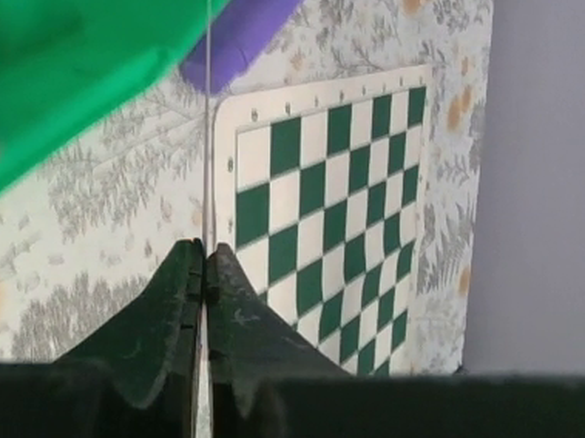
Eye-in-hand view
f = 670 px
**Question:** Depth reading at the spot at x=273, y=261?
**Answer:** Close to 448 millimeters.

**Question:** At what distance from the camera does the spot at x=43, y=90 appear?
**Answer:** Approximately 226 millimeters.

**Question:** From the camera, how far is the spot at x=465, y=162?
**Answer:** Approximately 781 millimeters.

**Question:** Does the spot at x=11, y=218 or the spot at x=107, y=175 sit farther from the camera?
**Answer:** I think the spot at x=107, y=175.

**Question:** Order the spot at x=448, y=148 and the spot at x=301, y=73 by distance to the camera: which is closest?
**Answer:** The spot at x=301, y=73, by the look of it.

